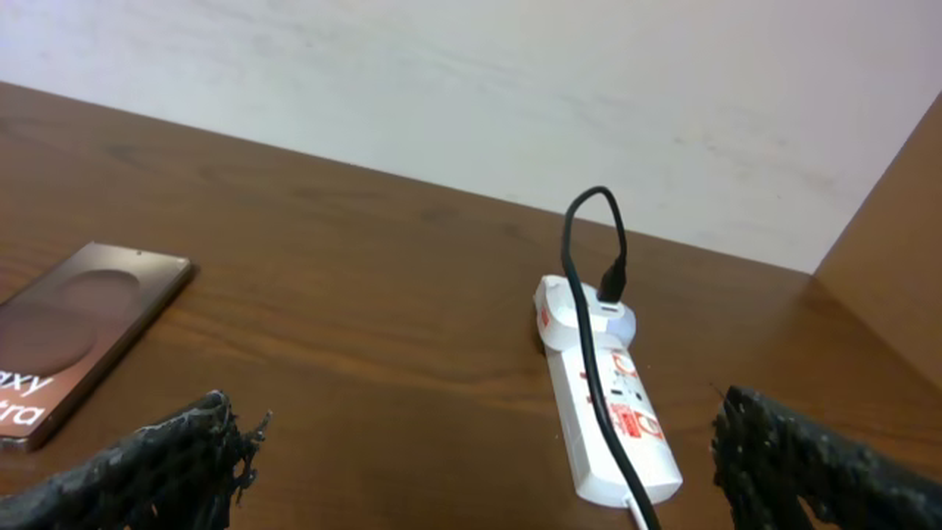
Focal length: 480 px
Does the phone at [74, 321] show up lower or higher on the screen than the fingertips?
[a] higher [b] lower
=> [a]
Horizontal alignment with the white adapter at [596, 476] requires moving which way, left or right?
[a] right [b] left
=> [a]
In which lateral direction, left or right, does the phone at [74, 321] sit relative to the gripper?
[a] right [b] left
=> [b]
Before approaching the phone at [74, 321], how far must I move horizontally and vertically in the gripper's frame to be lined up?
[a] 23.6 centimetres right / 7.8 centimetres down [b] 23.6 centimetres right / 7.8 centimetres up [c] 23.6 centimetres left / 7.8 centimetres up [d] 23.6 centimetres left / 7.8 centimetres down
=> [d]
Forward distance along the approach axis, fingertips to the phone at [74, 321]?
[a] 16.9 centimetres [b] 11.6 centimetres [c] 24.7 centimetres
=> [a]
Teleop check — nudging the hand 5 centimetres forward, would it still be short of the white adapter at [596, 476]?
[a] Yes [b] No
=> [a]
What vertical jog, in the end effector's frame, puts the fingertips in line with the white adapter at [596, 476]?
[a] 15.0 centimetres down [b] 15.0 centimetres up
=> [a]
